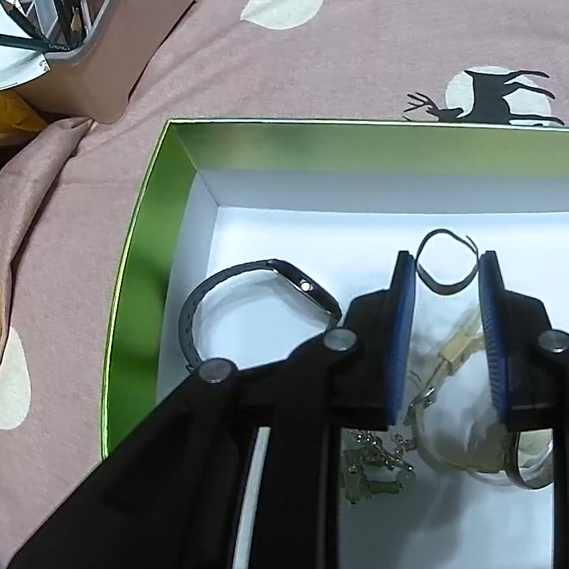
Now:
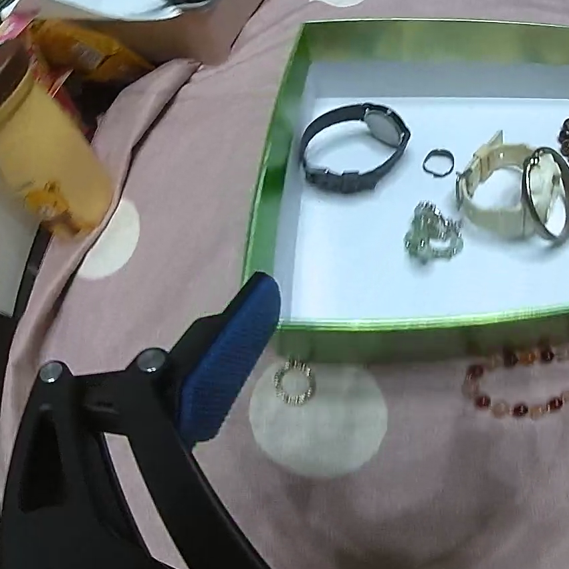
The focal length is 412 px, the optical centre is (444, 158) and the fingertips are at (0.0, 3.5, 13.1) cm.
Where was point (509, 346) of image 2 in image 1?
out of view
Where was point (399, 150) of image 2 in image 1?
[327, 329]
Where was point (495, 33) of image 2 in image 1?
[478, 136]
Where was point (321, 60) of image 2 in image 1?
[211, 167]
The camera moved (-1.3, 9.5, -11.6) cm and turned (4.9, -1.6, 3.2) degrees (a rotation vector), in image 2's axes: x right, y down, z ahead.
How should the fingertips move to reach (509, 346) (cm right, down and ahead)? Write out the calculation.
In image 1: out of view, so can't triangulate
Depth ≈ 18.3 cm
Right of the camera ≈ 3.1 cm
Down from the camera ≈ 9.1 cm
Offset = (right, down, depth) - fingertips = (3.1, 9.1, 18.3) - (0.0, 3.5, 13.1) = (3.1, 5.6, 5.2) cm
Between the fingers? no
